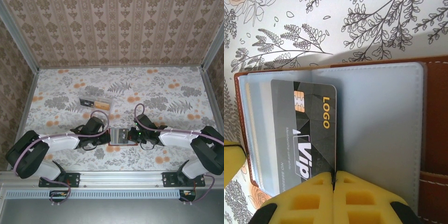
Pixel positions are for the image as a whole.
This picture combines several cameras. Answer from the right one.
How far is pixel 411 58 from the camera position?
0.257ft

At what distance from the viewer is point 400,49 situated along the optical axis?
0.269ft

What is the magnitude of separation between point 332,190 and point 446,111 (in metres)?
0.052

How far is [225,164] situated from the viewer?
13.6 centimetres

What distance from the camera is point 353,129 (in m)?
0.080

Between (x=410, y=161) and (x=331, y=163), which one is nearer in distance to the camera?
(x=410, y=161)

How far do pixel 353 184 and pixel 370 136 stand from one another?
0.021 m

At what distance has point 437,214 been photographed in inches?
2.72

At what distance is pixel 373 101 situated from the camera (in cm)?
7.3

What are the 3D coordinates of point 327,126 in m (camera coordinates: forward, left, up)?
(0.086, 0.004, -0.007)

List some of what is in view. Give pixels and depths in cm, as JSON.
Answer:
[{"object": "dark grey credit card", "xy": [304, 126], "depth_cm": 9.6}]

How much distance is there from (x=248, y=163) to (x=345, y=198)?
0.124 m

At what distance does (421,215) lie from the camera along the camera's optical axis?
0.072 meters

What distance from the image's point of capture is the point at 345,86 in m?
0.079

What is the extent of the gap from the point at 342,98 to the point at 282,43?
6.9 cm

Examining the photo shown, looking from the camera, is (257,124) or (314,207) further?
(257,124)

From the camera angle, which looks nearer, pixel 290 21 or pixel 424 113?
pixel 424 113

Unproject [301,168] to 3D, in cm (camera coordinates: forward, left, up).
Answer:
(10.6, 2.0, -3.3)
